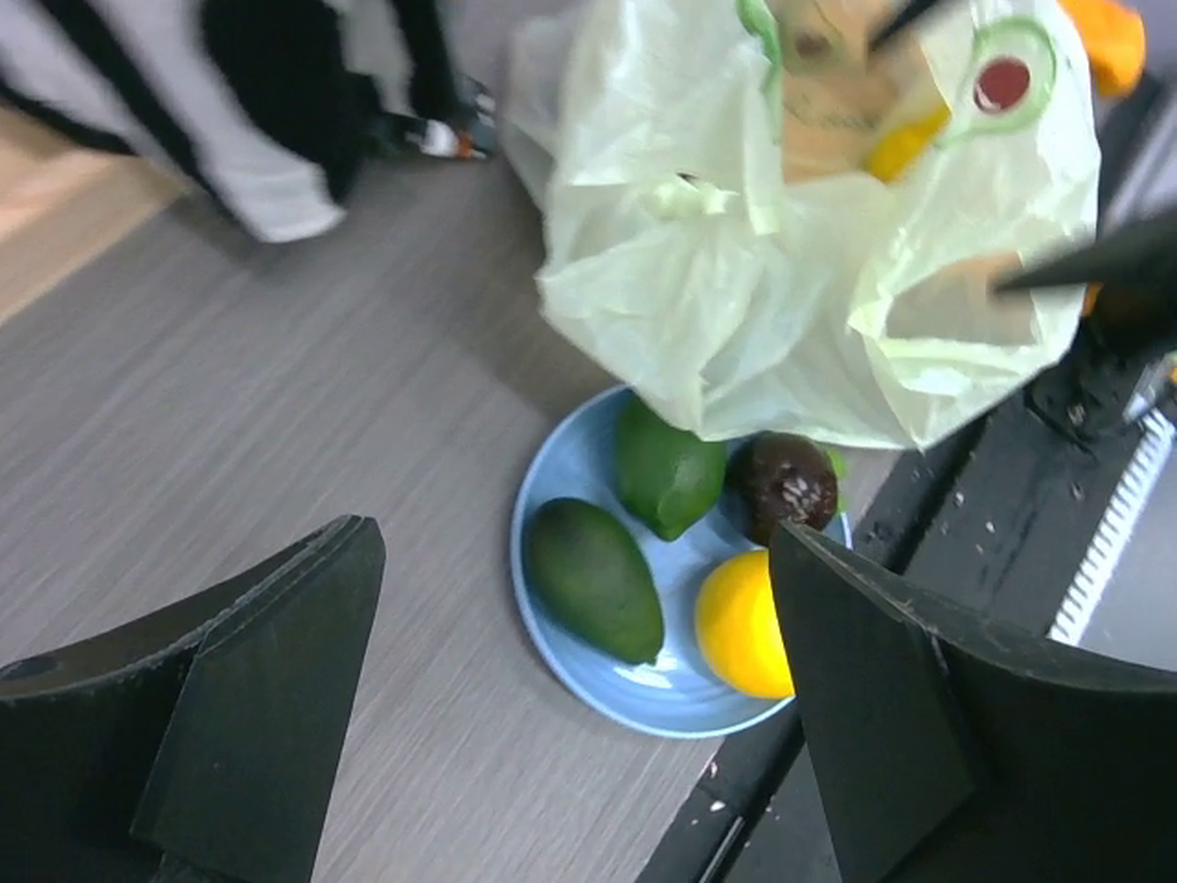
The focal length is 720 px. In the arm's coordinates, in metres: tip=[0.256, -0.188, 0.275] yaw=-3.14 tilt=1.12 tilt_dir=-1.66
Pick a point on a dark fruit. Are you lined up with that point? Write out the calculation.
Dark fruit: pixel (789, 482)
Spot straight below the gripper: (486, 588)
Error right in the picture: about 0.154 m
Error up in the picture: about 0.054 m
Picture right, in the arm's axes = (cos(yaw), sin(yaw)) = (cos(-3.14), sin(-3.14)) = (-1.000, -0.002)
Picture up, in the arm's axes = (-sin(yaw), cos(yaw)) = (0.002, -1.000)
Move = error right * picture right + error up * picture up = 0.154 * (-1.000, -0.002) + 0.054 * (0.002, -1.000) = (-0.154, -0.054) m
Goal = tip + move = (0.256, -0.188) + (-0.154, -0.054) = (0.102, -0.242) m
Distance to move = sqrt((-0.154)^2 + (-0.054)^2) = 0.163 m
Lined up (within 0.02 m)? 0.163 >= 0.02, so no
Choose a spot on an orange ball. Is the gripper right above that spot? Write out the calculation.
Orange ball: pixel (745, 624)
Spot straight below the gripper: (486, 588)
Error right in the picture: about 0.124 m
Error up in the picture: about -0.019 m
Picture right, in the arm's axes = (cos(yaw), sin(yaw)) = (cos(-3.14), sin(-3.14)) = (-1.000, -0.002)
Picture up, in the arm's axes = (-sin(yaw), cos(yaw)) = (0.002, -1.000)
Move = error right * picture right + error up * picture up = 0.124 * (-1.000, -0.002) + (-0.019) * (0.002, -1.000) = (-0.124, 0.019) m
Goal = tip + move = (0.256, -0.188) + (-0.124, 0.019) = (0.132, -0.169) m
Distance to move = sqrt((-0.124)^2 + 0.019^2) = 0.125 m
Lined up (within 0.02 m)? 0.125 >= 0.02, so no
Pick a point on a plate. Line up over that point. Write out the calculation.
Plate: pixel (644, 687)
Spot straight below the gripper: (486, 588)
Error right in the picture: about 0.087 m
Error up in the picture: about -0.052 m
Picture right, in the arm's axes = (cos(yaw), sin(yaw)) = (cos(-3.14), sin(-3.14)) = (-1.000, -0.002)
Picture up, in the arm's axes = (-sin(yaw), cos(yaw)) = (0.002, -1.000)
Move = error right * picture right + error up * picture up = 0.087 * (-1.000, -0.002) + (-0.052) * (0.002, -1.000) = (-0.087, 0.052) m
Goal = tip + move = (0.256, -0.188) + (-0.087, 0.052) = (0.169, -0.136) m
Distance to move = sqrt((-0.087)^2 + 0.052^2) = 0.101 m
Lined up to begin with (within 0.02 m)? 0.101 >= 0.02, so no
